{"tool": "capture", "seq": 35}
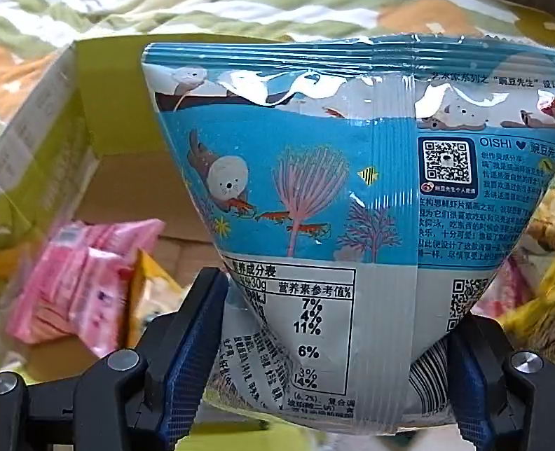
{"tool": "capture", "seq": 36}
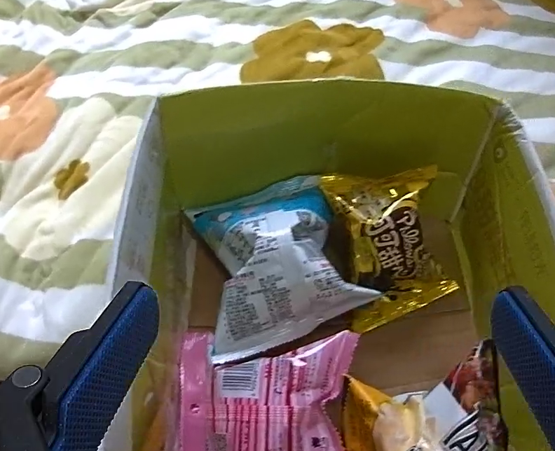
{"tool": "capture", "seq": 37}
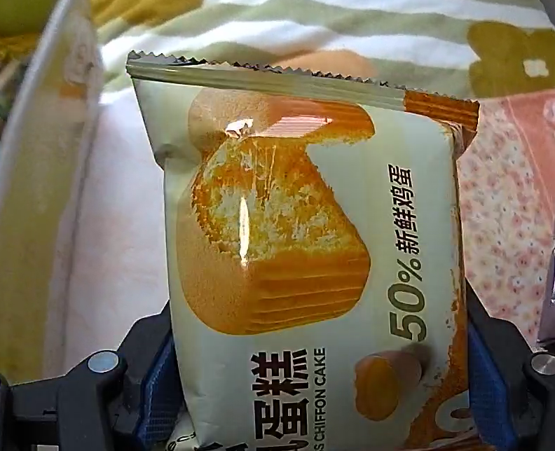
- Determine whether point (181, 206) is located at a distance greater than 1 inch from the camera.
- yes
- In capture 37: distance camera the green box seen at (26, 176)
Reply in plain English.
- The green box seen at (26, 176) sits about 7.3 inches away.
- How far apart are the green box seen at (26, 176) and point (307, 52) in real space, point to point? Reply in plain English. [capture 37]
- The distance is about 20.1 inches.
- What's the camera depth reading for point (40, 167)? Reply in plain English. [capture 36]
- Looks like 23.9 inches.
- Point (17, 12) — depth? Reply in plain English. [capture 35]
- Roughly 32.3 inches.
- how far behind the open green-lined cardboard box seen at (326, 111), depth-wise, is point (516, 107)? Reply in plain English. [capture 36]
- My estimate is 15.9 inches.
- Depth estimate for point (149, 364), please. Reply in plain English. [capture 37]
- The depth is 3.2 inches.
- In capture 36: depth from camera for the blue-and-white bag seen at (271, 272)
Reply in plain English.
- About 10.5 inches.
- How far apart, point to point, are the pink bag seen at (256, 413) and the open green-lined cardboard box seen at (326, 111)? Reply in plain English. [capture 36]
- I'd say 8.1 inches.
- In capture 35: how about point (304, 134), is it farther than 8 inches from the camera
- no
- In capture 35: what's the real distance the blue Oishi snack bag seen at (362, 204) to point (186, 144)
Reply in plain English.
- Around 1.6 inches, point to point.
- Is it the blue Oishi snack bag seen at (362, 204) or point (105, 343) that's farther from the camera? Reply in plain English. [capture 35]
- Point (105, 343) is more distant.
